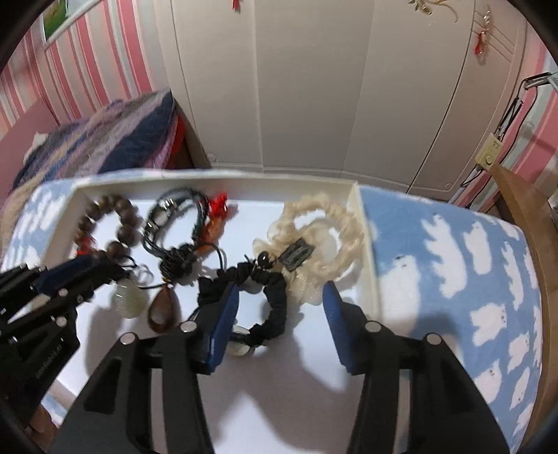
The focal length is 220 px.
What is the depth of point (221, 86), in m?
0.708
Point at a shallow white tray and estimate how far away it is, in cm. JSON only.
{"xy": [289, 396], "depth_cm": 11.6}
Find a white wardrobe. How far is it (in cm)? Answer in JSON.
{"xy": [380, 92], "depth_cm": 64.4}
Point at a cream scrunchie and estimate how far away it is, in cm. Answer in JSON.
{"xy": [305, 283], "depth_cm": 14.9}
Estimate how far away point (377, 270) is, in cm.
16.4
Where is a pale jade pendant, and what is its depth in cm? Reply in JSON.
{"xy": [130, 301], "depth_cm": 13.9}
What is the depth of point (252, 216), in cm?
19.1
